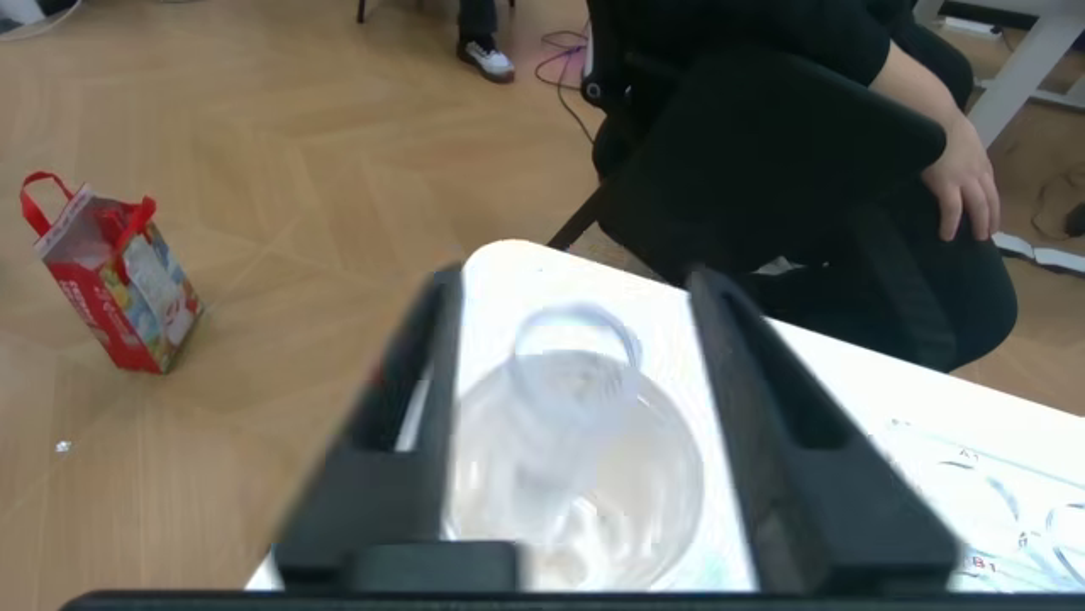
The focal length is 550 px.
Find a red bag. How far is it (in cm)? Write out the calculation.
Pixel: (116, 279)
Edge pixels: (80, 190), (163, 372)
Size in the image = √((163 - 80)² + (372 - 190)²) = 200 px
Actual size ≈ 35.3 cm
Distance = focal length × actual size / size in the image = 550 × 35.3 / 200 = 97.1 cm
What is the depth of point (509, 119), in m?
1.69
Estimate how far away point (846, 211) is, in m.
0.63
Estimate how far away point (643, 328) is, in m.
0.29
